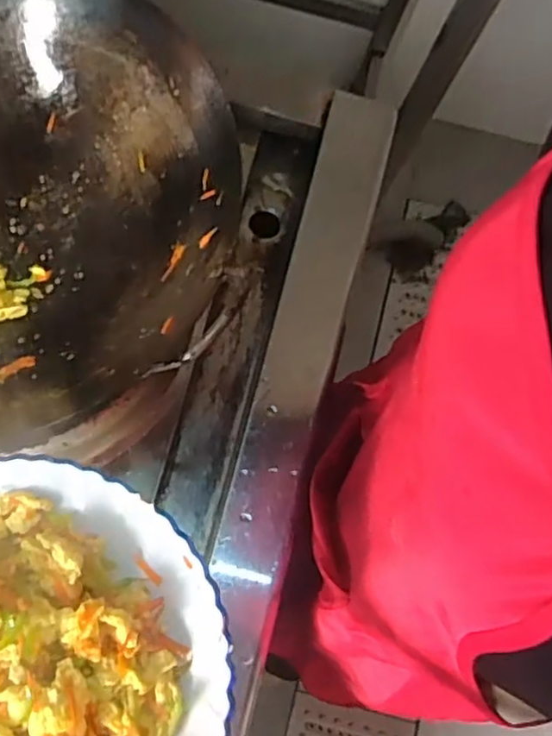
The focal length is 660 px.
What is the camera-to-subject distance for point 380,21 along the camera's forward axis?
5.062 feet

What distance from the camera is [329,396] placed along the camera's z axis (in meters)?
0.647

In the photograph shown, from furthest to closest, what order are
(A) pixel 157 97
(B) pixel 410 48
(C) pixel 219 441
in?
(B) pixel 410 48, (C) pixel 219 441, (A) pixel 157 97

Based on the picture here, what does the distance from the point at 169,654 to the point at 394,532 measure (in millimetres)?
142

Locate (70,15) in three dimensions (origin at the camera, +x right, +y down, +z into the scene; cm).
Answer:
(-17.6, -28.6, 58.7)

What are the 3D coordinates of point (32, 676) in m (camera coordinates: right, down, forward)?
(-0.124, 0.157, 0.303)

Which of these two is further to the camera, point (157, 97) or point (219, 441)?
point (219, 441)

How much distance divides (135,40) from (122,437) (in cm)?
32.8

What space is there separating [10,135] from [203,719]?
0.527 meters

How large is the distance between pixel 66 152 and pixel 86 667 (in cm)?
46.4

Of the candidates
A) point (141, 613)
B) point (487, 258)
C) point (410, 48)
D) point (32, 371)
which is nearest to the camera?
point (487, 258)

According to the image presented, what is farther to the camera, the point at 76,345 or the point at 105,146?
the point at 105,146

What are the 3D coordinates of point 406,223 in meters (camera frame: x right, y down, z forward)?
(0.268, -0.296, 1.594)

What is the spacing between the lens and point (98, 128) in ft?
1.998

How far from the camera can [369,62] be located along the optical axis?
1584mm

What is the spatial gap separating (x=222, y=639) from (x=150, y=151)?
0.417 m

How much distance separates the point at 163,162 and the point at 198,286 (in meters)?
0.151

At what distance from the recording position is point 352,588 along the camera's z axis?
0.477m

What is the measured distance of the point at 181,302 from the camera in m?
0.497

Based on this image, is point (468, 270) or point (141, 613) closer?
point (468, 270)

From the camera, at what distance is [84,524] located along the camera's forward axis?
1.214 ft

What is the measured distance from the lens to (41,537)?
342 millimetres

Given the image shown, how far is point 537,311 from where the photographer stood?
263mm
